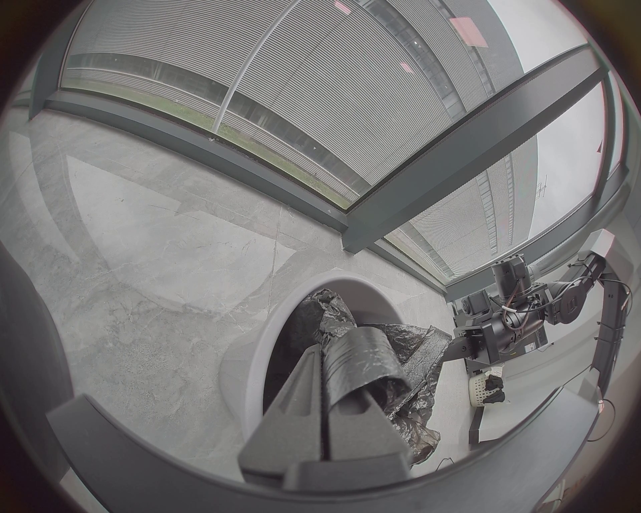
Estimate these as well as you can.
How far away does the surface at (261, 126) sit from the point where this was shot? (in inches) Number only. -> 16.2
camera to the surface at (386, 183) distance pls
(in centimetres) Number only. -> 57.2
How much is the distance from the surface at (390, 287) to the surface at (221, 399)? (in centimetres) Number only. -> 74.5
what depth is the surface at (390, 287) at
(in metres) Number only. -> 0.766
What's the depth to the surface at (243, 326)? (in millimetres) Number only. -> 302
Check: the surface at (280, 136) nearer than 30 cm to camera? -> No
